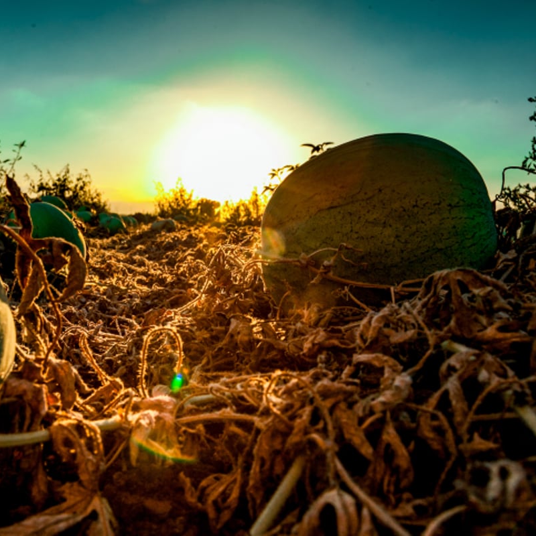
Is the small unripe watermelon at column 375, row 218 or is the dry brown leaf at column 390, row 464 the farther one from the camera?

The small unripe watermelon.

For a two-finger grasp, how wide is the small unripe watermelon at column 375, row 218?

187 millimetres.

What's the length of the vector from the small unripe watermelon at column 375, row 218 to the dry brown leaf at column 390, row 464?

360 millimetres.

